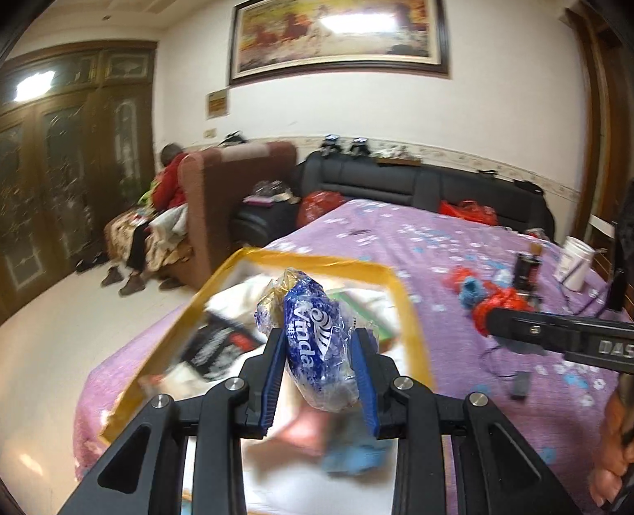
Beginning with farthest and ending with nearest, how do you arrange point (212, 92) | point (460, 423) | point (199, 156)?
point (212, 92) > point (199, 156) > point (460, 423)

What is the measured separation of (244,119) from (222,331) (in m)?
2.37

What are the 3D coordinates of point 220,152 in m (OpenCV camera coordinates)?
(-0.539, -0.595, 1.258)

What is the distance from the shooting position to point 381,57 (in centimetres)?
139.5

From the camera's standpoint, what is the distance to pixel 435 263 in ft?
1.50

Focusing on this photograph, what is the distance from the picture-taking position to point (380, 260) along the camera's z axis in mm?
444

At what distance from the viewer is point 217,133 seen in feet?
7.31

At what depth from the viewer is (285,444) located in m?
0.15

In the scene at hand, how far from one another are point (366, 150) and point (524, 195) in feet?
3.89

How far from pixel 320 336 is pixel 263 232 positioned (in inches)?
51.70

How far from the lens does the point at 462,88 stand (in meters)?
1.27

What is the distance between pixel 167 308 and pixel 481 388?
5.714 ft

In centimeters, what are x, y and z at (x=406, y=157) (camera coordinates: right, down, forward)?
(58.6, -66.4, 150.0)

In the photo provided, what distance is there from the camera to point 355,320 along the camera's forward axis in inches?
5.49

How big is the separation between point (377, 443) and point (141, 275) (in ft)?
7.09

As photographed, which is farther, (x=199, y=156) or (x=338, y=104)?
(x=338, y=104)

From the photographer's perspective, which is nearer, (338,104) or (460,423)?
(460,423)

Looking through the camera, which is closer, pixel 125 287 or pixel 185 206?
pixel 185 206

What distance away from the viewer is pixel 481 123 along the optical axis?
132.7cm

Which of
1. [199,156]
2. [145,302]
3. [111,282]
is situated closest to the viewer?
[199,156]

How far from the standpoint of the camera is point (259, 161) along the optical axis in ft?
5.12

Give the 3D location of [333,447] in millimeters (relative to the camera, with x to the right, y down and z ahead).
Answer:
(11, 127, 134)

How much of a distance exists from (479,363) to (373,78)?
1.95 m
